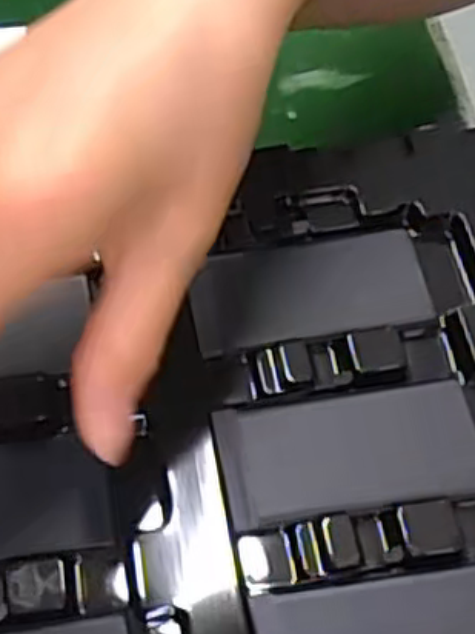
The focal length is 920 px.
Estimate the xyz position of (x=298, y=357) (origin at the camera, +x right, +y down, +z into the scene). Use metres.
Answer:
(0.019, 0.012, 0.297)

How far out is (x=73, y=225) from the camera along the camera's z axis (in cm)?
19.6

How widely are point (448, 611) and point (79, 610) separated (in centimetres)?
10.1

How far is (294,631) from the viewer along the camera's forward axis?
264mm

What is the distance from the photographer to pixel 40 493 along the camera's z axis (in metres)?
0.277

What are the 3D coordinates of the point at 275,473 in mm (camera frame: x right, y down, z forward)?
(11, 46, 283)

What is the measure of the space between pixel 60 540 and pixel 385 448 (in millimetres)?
100

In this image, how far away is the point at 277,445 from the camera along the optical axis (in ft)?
0.940

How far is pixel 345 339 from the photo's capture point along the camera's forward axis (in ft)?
0.997

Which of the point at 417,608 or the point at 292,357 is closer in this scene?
the point at 417,608

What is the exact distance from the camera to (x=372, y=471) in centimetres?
28.5

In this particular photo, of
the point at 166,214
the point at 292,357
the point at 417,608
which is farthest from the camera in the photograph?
the point at 292,357

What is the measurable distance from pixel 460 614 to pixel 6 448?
13.6cm

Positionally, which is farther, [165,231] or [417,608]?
[417,608]

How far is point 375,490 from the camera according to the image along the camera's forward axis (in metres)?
0.282

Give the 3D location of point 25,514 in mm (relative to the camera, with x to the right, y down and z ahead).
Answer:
(-63, 59, 274)

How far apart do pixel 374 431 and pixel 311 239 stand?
2.73 inches

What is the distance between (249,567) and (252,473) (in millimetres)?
27

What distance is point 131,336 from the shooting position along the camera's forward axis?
220 millimetres

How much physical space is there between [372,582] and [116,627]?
7.2 centimetres

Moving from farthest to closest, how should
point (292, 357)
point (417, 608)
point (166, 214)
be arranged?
1. point (292, 357)
2. point (417, 608)
3. point (166, 214)

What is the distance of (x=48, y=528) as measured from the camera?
0.896ft

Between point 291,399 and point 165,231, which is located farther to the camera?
point 291,399
